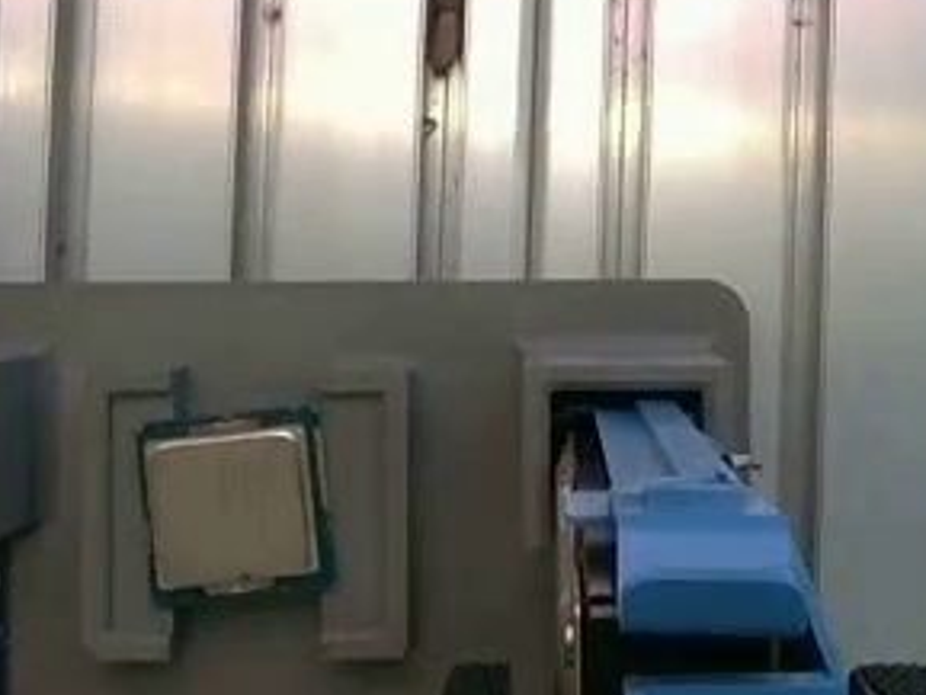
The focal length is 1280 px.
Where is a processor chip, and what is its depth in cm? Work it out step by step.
Position in the image: (235, 514)
Opposite edges: (226, 417), (241, 593)
Apparent size = √((241 − 226)² + (593 − 417)²) = 177 px
Actual size ≈ 3.5 cm
Distance = focal length × actual size / apparent size = 1280 × 3.5 / 177 = 25.3 cm
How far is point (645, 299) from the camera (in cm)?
26.9
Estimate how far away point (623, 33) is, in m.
0.281
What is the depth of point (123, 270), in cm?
27.1
